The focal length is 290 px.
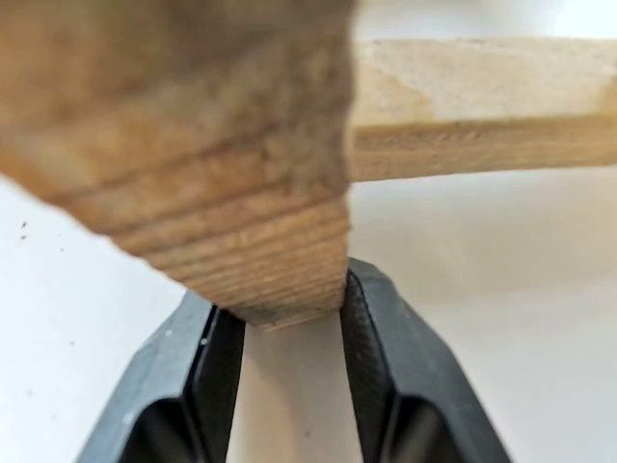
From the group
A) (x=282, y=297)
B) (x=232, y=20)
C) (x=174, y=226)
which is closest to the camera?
(x=232, y=20)

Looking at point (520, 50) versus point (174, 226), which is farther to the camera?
point (520, 50)

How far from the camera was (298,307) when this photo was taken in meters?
0.079

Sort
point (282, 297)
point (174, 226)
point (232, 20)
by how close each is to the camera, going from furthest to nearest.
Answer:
point (282, 297) → point (174, 226) → point (232, 20)

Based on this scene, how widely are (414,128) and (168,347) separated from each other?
7.2cm

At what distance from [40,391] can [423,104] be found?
13.6cm

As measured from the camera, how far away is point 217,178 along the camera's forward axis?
0.139 ft

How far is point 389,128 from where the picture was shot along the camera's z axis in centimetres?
6.7

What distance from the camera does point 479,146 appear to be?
2.96 inches

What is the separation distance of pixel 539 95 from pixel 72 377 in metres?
0.153

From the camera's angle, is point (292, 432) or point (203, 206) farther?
point (292, 432)

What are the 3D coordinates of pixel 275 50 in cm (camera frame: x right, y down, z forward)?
(-0.3, -2.1, 3.1)

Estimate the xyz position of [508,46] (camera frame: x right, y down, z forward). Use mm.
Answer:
(56, -55, 79)

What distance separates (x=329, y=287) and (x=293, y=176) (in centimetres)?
3.6

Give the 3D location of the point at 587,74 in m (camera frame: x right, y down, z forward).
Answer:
(0.076, -0.047, 0.077)

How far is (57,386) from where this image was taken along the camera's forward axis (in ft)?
0.292

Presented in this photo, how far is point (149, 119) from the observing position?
33 millimetres

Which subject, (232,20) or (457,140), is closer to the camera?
(232,20)

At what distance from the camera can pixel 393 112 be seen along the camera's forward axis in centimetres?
6.8

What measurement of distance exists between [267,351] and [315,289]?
3.1 centimetres

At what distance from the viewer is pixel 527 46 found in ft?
0.262

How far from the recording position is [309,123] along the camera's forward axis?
0.124ft

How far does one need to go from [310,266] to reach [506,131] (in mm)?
60
